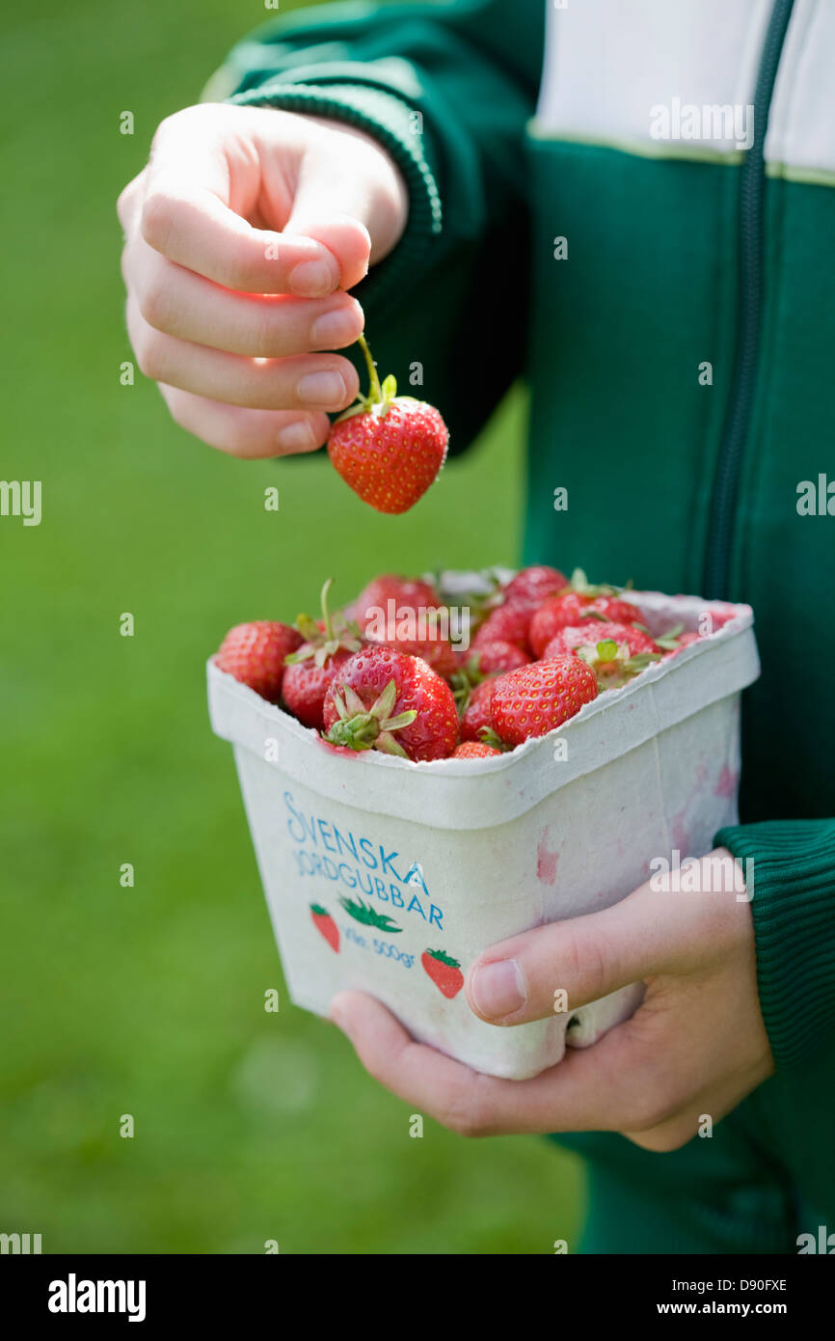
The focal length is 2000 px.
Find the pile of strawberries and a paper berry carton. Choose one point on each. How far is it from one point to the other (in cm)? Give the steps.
Pile of strawberries: at (440, 679), depth ~ 51.3 cm
Paper berry carton: at (485, 835), depth ~ 48.6 cm
Difference across the image ~ 4.0 cm
Depth difference = 51.3 - 48.6 = 2.7 cm
Straight-line distance = sqrt(difference across the image**2 + depth difference**2) = sqrt(4.0**2 + 2.7**2) = 4.8 cm
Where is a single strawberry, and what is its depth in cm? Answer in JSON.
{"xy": [388, 444], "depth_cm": 51.2}
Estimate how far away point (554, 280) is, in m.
0.60
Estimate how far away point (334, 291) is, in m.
0.48
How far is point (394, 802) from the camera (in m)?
0.49
